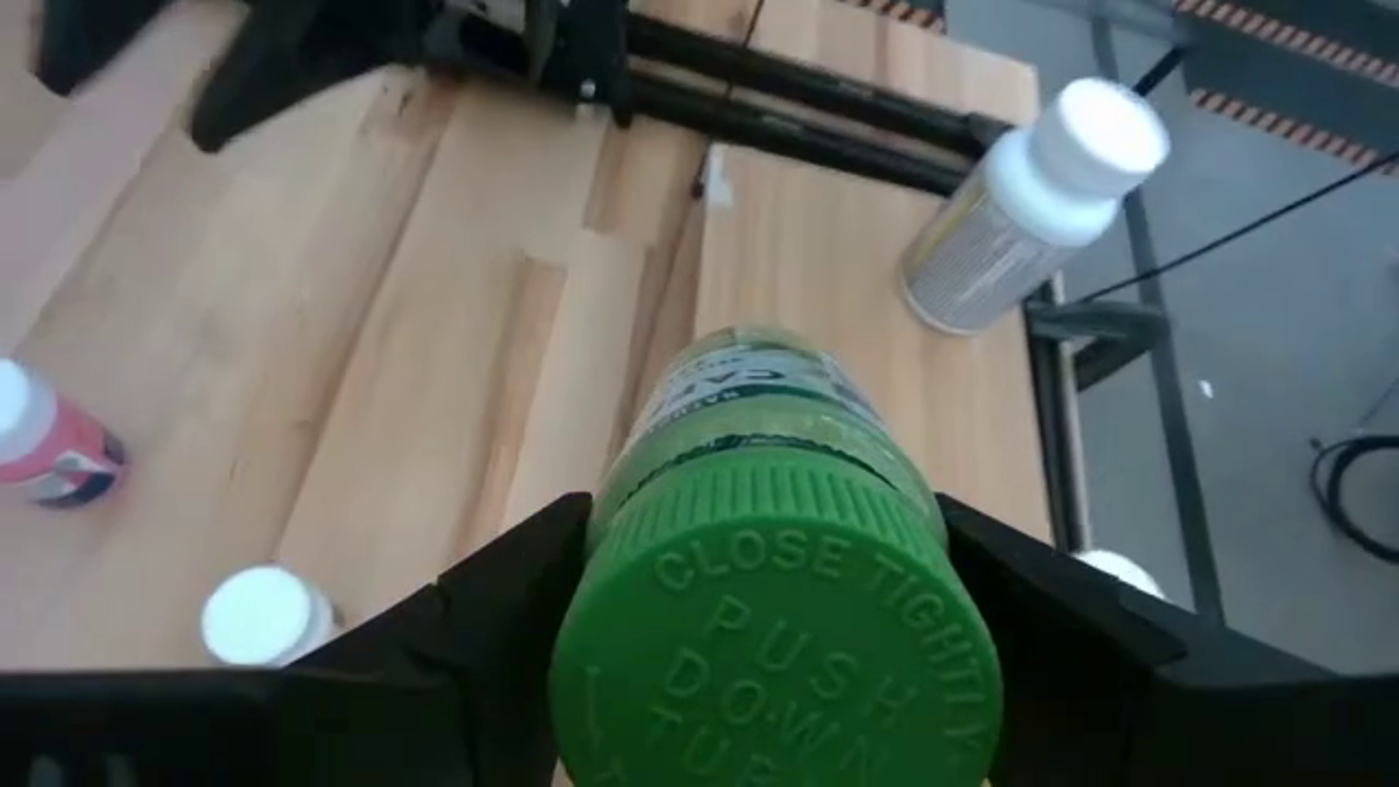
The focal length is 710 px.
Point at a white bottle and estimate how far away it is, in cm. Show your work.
Pixel: (1028, 197)
Edges: (986, 152), (1070, 256)
Size in the image = √((1070 − 986)² + (256 − 152)²) = 134 px
Physical size ≈ 6.2 cm
Depth = focal length × physical size ÷ size in the image = 710 × 6.2 ÷ 134 = 32.9 cm
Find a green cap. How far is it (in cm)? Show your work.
Pixel: (774, 635)
Edges: (567, 617), (978, 617)
Size in the image = 978 − 567 = 411 px
Physical size ≈ 3.7 cm
Depth = focal length × physical size ÷ size in the image = 710 × 3.7 ÷ 411 = 6.4 cm
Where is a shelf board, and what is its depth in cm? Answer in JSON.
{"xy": [545, 285], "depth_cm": 40.5}
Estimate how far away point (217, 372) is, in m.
0.34
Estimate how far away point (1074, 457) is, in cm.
42.4
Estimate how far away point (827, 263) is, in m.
0.40
